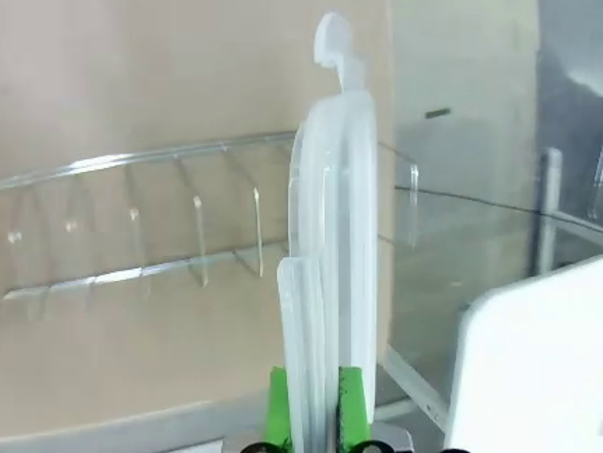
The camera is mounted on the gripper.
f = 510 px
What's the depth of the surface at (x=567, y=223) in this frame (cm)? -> 171.0 centimeters.
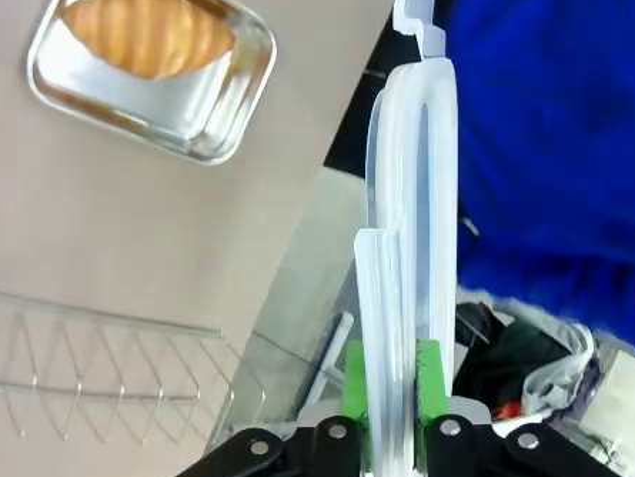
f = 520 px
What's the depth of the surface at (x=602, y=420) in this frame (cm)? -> 394.7 centimeters.
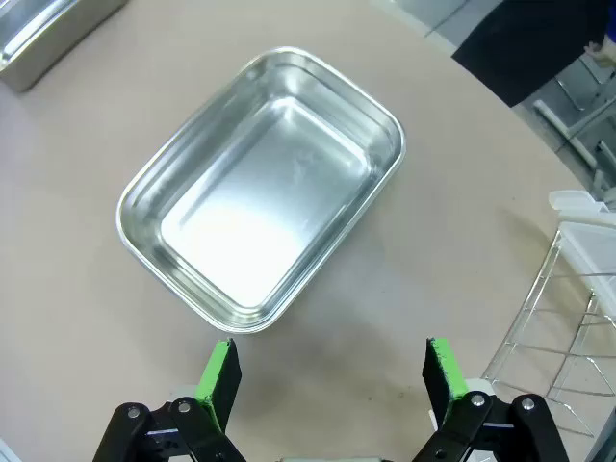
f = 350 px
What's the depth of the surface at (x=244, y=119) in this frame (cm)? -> 26.3 centimeters.
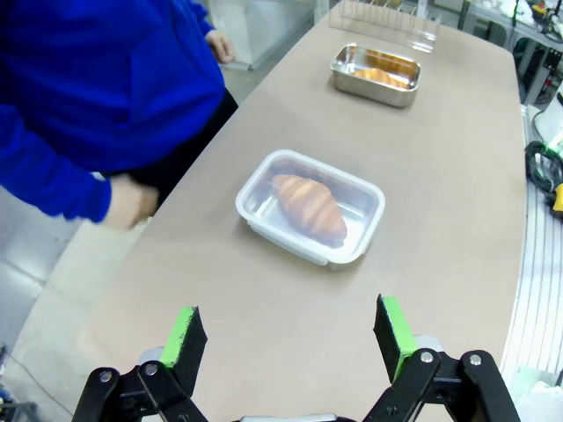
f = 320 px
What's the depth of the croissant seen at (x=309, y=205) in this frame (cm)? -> 45.9 centimeters.
